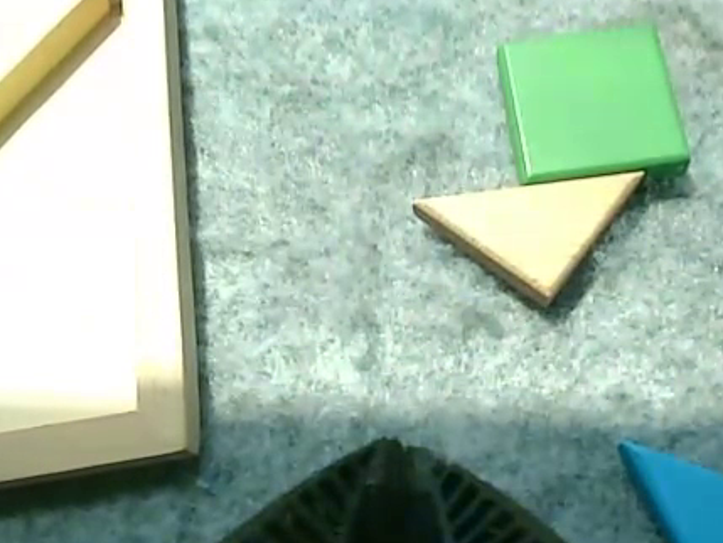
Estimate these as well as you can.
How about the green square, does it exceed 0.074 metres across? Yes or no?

No

